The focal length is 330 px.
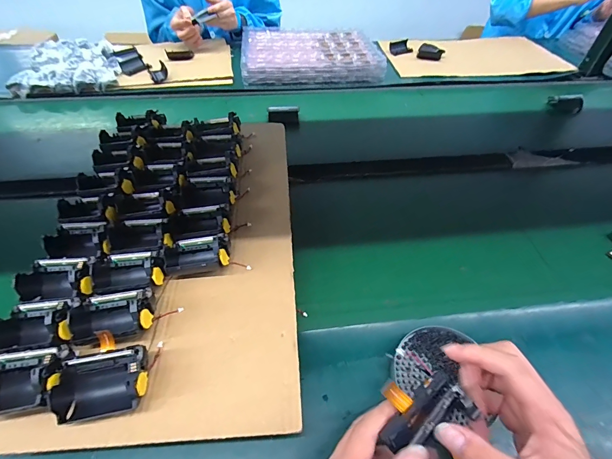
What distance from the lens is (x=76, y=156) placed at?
27.86 inches

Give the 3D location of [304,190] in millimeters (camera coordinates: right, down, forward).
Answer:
(-3, -72, 611)

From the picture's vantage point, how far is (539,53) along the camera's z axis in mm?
985

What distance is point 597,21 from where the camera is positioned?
3.329 ft

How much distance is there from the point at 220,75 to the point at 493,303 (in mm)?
800

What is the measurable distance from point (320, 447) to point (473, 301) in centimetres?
29.1

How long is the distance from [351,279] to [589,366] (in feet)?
0.983

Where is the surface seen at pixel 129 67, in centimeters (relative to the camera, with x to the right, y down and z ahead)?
(-45.0, -41.4, 84.7)

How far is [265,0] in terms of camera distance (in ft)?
3.587

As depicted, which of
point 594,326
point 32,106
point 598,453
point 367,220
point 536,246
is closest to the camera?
point 598,453

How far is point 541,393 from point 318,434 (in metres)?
0.209

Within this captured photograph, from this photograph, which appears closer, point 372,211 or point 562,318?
point 562,318

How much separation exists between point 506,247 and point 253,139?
0.458m

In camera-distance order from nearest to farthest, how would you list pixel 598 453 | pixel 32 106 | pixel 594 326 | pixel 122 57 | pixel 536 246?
1. pixel 598 453
2. pixel 594 326
3. pixel 536 246
4. pixel 32 106
5. pixel 122 57

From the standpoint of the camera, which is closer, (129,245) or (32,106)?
(129,245)

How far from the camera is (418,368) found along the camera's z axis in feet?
1.232

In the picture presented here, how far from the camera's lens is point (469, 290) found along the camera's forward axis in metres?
0.492

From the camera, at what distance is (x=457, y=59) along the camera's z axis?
1007 millimetres

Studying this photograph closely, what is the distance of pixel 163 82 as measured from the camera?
2.672ft

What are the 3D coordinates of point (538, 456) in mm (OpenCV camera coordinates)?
(159, 155, 227)

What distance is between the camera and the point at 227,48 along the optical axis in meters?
0.998

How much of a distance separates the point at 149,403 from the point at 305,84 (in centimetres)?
77.8

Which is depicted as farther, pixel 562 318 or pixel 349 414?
pixel 562 318
